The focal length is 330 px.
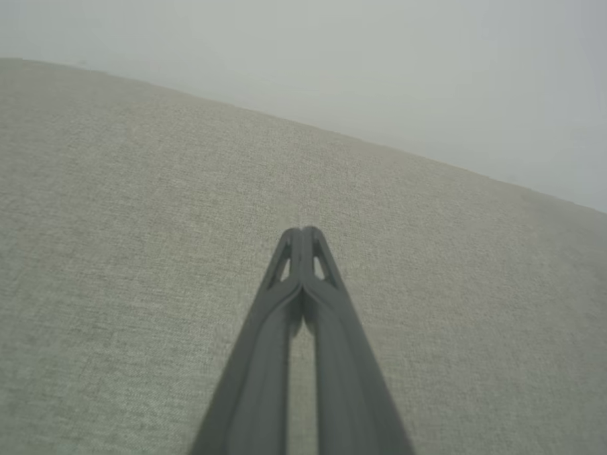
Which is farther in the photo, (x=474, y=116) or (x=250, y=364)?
(x=474, y=116)

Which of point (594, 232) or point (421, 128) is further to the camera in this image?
point (421, 128)

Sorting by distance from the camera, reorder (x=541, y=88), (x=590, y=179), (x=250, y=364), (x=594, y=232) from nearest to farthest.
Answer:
(x=250, y=364) < (x=594, y=232) < (x=541, y=88) < (x=590, y=179)

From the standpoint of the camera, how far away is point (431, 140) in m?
0.61

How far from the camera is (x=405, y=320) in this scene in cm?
21.9

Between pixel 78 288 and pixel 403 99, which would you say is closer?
pixel 78 288

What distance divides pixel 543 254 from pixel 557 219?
0.12m

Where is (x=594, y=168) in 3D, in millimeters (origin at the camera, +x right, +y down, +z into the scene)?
(614, -124, 640)

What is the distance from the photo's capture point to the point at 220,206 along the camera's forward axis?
0.826 ft

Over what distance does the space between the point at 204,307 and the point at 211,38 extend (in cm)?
48.2

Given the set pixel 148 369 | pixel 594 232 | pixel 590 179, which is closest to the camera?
pixel 148 369

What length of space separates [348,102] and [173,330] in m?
0.50

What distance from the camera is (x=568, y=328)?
0.824 ft

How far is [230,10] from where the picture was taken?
484mm

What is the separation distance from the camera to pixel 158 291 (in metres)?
0.19

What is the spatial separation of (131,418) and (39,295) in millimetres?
82

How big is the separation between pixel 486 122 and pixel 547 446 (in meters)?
0.55

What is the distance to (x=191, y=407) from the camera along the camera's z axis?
15.6 centimetres

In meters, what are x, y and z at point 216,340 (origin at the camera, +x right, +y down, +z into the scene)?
(-0.047, 0.060, 0.179)

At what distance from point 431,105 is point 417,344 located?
0.49 meters

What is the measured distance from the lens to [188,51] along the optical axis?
1.727 ft

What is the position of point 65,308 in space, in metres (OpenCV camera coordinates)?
(-0.122, 0.041, 0.171)

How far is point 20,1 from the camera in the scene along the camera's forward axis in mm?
490
